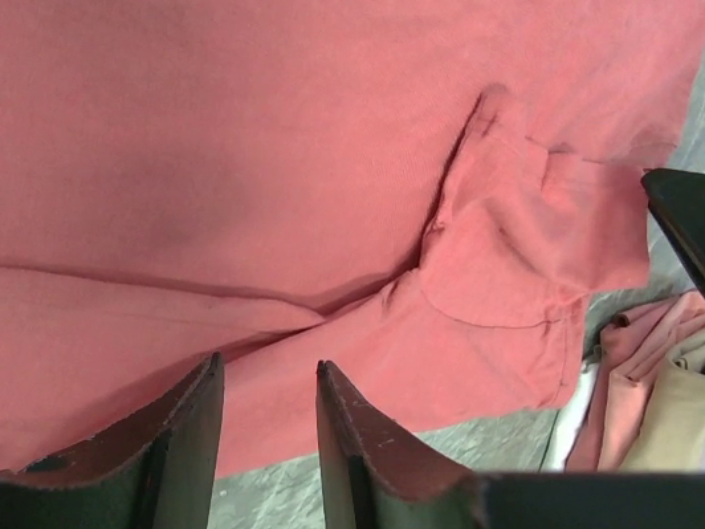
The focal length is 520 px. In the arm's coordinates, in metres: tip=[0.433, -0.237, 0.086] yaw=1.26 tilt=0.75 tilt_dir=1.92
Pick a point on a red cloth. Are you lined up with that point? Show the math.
Red cloth: pixel (149, 179)
Spot straight below the gripper: (172, 293)
Gap right in the image ~ -0.004 m
Gap up in the image ~ 0.043 m
Image right, in the arm's axes = (cos(yaw), sin(yaw)) = (cos(1.26), sin(1.26)) = (0.306, 0.952)
Image up, in the arm's axes = (-sin(yaw), cos(yaw)) = (-0.952, 0.306)
Move = gap right * image right + gap up * image up = -0.004 * (0.306, 0.952) + 0.043 * (-0.952, 0.306) = (-0.042, 0.009) m
Goal = tip + move = (0.433, -0.237) + (-0.042, 0.009) = (0.391, -0.228) m
Distance to move = sqrt((-0.042)**2 + 0.009**2) = 0.043 m
Lined up (within 0.02 m)? 0.043 >= 0.02, so no
